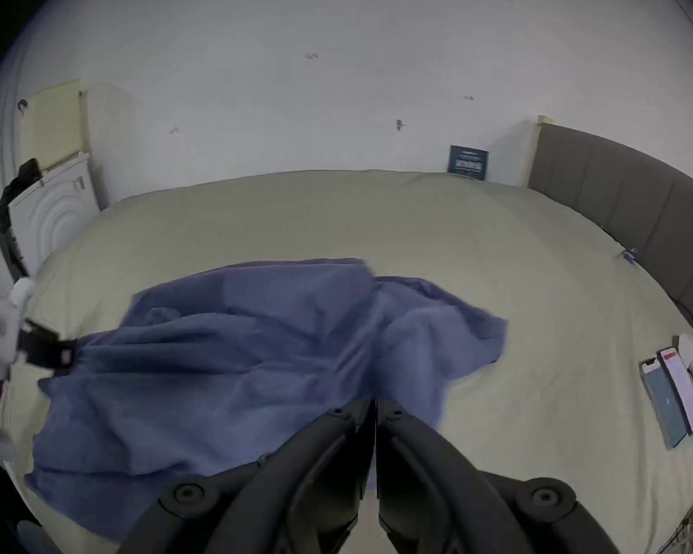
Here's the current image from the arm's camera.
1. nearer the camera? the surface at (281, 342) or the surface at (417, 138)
the surface at (281, 342)
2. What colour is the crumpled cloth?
Blue-purple
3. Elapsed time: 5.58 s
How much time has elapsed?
5.58 seconds have elapsed.
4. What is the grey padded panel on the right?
A headboard
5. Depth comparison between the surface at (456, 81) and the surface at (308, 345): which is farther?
the surface at (456, 81)
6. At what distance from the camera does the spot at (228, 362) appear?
196 millimeters
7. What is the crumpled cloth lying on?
A bed with a pale sheet
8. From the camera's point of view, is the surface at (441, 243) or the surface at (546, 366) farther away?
the surface at (441, 243)
